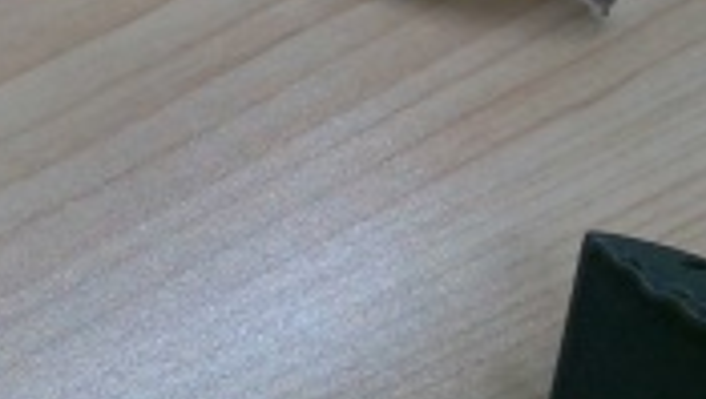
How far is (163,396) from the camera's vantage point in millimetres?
101

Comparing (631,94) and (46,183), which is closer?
(46,183)

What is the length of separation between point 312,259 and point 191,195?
0.060ft

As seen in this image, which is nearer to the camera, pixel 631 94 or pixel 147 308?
pixel 147 308

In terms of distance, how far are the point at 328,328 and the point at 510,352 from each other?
0.075ft

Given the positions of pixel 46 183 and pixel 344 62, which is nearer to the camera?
pixel 46 183

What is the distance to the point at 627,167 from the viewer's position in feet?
0.438

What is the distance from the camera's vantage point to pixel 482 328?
0.116 meters

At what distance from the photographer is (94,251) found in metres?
0.109

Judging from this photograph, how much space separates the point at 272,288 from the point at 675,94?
6.8cm

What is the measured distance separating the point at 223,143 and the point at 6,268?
0.113ft

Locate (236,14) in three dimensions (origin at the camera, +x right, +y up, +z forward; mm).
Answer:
(-18, 27, 133)

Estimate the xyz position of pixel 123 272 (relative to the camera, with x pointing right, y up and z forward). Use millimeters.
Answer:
(-29, -9, 108)

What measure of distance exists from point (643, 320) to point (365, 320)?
0.128 feet

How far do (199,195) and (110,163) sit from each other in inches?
0.51

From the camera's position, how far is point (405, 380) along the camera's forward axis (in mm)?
110

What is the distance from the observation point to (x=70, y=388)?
99 mm

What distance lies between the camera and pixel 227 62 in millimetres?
128

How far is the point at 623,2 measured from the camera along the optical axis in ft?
0.491

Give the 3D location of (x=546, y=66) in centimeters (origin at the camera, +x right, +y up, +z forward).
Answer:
(2.7, 1.9, 14.0)

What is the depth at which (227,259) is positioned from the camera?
113 millimetres
